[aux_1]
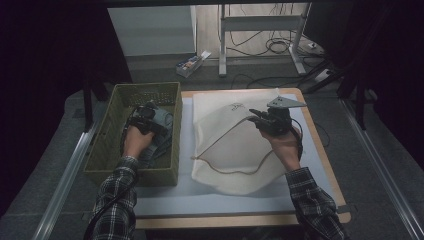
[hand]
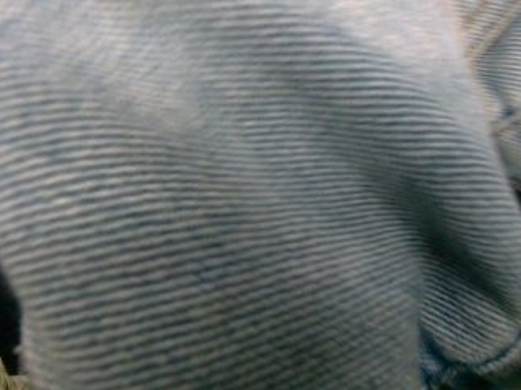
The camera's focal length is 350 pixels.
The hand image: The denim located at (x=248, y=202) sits 57 mm from the camera.
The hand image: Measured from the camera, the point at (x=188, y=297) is 52 mm away.
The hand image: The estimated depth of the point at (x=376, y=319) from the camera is 62 mm.
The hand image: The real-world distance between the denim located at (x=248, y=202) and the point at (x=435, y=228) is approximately 38 mm.
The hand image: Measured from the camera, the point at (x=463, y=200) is 63 mm away.
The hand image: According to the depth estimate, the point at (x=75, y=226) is 50 mm from the camera.
